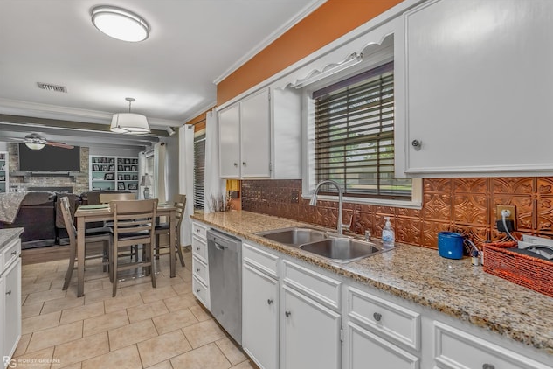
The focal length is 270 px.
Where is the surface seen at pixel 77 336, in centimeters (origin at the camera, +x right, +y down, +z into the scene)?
(-165, 125, 224)

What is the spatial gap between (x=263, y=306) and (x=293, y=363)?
36cm

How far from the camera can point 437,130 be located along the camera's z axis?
116 cm

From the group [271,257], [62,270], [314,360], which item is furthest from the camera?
[62,270]

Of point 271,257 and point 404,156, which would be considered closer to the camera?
point 404,156

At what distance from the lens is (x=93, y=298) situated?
295 cm

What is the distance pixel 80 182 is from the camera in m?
9.12

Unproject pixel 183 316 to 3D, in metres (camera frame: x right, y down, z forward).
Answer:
(-0.88, 1.25, 2.56)

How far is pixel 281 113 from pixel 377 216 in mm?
1140

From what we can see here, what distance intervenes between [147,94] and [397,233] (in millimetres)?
4031

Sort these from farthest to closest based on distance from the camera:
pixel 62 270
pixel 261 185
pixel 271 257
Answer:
pixel 62 270 > pixel 261 185 > pixel 271 257

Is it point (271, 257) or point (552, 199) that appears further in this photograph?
point (271, 257)

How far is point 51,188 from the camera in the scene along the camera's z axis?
28.3 ft

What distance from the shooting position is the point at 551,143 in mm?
874

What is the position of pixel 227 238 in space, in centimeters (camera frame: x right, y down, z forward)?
(-38, 42, 211)

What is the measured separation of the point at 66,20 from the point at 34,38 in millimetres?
573

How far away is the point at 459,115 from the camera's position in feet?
3.58

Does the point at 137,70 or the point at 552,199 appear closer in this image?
the point at 552,199

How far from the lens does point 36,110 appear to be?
455 centimetres

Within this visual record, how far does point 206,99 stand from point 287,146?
261 cm

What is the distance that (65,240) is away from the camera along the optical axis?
477 cm

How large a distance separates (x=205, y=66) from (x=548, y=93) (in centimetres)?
300

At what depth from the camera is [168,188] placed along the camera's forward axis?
252 inches
